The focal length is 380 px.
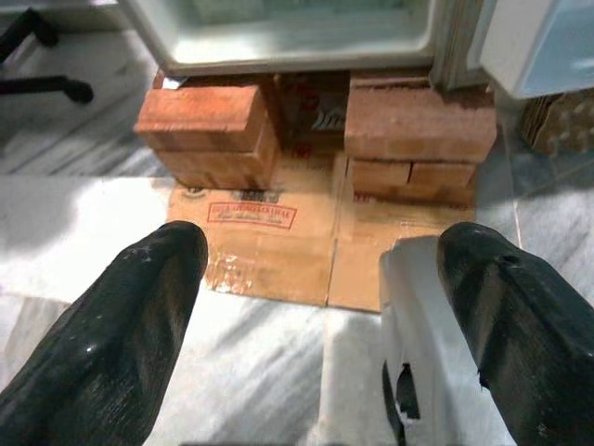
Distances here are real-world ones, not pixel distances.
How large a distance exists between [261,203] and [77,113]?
0.590 metres

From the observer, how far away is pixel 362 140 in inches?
21.82

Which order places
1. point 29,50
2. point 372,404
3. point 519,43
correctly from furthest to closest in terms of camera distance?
1. point 29,50
2. point 372,404
3. point 519,43

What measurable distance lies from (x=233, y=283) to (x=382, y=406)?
1.068 feet

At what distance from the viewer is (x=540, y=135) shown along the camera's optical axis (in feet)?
2.143

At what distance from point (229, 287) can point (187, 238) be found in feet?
2.072

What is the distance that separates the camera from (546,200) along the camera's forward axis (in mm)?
661

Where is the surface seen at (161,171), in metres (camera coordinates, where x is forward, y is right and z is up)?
(0.841, -0.314, 0.110)

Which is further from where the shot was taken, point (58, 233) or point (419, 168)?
point (58, 233)

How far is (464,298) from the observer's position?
0.280 ft

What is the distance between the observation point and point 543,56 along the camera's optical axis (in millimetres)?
376

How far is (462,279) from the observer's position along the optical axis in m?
0.086

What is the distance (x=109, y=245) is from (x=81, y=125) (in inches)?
14.26

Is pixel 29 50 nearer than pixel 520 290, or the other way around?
pixel 520 290

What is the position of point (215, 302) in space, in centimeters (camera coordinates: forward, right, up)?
(69.5, -15.9, -14.9)

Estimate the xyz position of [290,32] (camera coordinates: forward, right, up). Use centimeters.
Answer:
(58.1, -1.8, 28.9)

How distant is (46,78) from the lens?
3.011 ft

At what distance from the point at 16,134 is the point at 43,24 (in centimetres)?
35.9

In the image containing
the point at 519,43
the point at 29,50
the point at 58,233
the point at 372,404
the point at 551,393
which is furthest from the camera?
the point at 29,50

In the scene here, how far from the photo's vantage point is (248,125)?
60.3 centimetres

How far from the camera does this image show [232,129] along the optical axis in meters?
0.593

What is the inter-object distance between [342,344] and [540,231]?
385 millimetres

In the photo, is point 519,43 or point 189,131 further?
point 189,131
